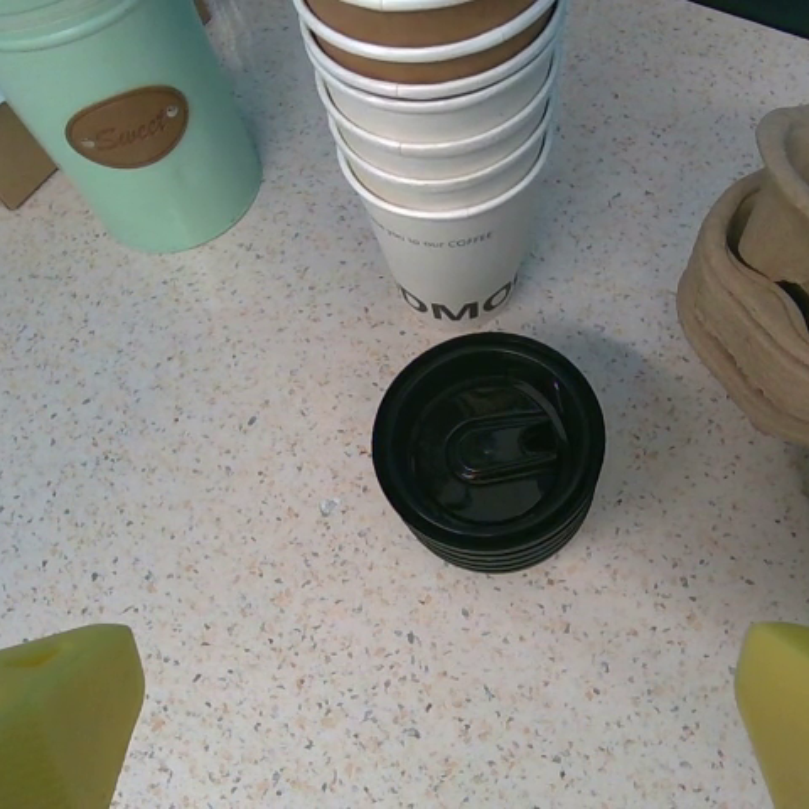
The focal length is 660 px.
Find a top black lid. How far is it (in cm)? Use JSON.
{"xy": [489, 422], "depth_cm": 27.8}
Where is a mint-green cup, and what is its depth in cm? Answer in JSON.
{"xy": [118, 85], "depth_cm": 29.6}
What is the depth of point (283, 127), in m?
0.43
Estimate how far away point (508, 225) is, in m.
0.27
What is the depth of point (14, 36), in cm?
26.7
